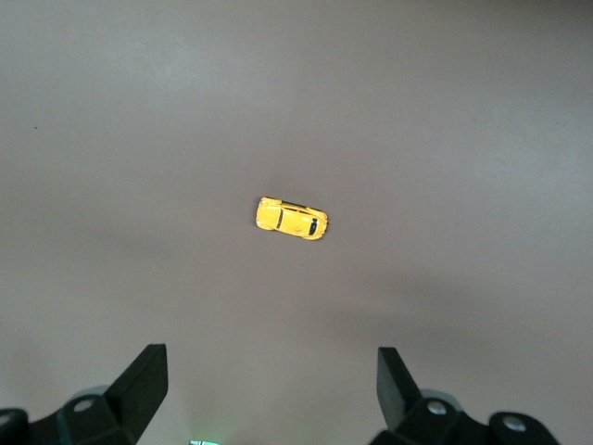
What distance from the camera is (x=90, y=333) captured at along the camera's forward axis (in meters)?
0.61

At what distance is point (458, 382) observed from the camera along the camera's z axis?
0.59 m

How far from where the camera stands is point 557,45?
0.49m

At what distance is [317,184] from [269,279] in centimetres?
17.0

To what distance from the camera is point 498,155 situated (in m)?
0.52

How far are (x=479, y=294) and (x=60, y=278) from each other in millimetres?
681

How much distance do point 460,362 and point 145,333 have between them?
525 millimetres

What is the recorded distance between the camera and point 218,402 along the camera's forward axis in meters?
0.62

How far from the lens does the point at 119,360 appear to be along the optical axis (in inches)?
24.20

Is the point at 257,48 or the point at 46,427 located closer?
the point at 46,427

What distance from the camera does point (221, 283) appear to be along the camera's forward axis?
0.58m

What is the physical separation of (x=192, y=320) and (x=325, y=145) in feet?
1.17

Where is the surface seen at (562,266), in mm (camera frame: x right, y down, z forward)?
(406, 65, 546)

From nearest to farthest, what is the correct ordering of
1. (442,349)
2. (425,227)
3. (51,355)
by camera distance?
(425,227)
(442,349)
(51,355)

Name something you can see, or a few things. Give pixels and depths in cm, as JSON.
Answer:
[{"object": "car", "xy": [293, 219], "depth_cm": 51.7}]

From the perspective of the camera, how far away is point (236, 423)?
62.8 centimetres

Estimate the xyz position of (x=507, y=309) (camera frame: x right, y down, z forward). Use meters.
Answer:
(0.330, 0.135, 0.563)

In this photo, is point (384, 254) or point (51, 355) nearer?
point (384, 254)
